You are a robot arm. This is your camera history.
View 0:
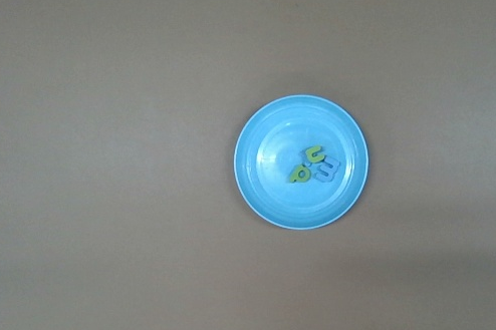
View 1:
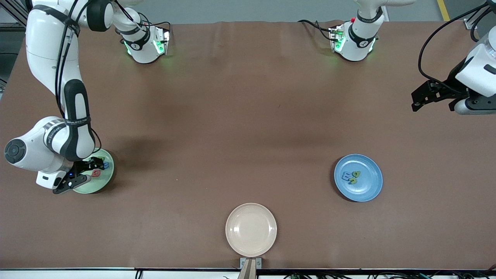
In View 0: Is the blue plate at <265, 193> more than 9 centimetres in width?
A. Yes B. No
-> A. Yes
